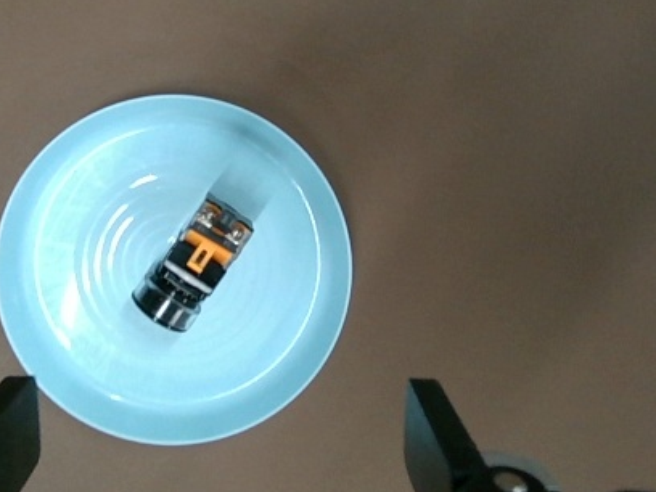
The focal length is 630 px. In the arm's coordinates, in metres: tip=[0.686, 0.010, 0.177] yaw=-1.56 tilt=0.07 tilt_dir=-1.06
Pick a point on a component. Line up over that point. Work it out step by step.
Component: at (184, 278)
Where the gripper would land: (224, 274)
Offset right in the picture ≈ -0.020 m
Offset up in the picture ≈ 0.005 m
Picture right, in the arm's axes = (cos(yaw), sin(yaw)) = (cos(-1.56), sin(-1.56)) = (0.011, -1.000)
Picture up, in the arm's axes = (-sin(yaw), cos(yaw)) = (1.000, 0.011)
Move = offset right · picture right + offset up · picture up = -0.020 · (0.011, -1.000) + 0.005 · (1.000, 0.011) = (0.005, 0.020) m
Target = tip + move = (0.686, 0.010) + (0.005, 0.020) = (0.691, 0.030) m
Distance to move = √(0.005² + 0.020²) = 0.021 m
Lined up already (within 0.02 m)? 0.021 ≥ 0.02, so no
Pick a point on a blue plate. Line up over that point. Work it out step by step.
Blue plate: at (105, 198)
Where the gripper would land: (224, 274)
Offset right in the picture ≈ -0.063 m
Offset up in the picture ≈ 0.043 m
Picture right, in the arm's axes = (cos(yaw), sin(yaw)) = (cos(-1.56), sin(-1.56)) = (0.011, -1.000)
Picture up, in the arm's axes = (-sin(yaw), cos(yaw)) = (1.000, 0.011)
Move = offset right · picture right + offset up · picture up = -0.063 · (0.011, -1.000) + 0.043 · (1.000, 0.011) = (0.042, 0.063) m
Target = tip + move = (0.686, 0.010) + (0.042, 0.063) = (0.728, 0.073) m
Distance to move = √(0.042² + 0.063²) = 0.076 m
Lined up already (within 0.02 m)? 0.076 ≥ 0.02, so no
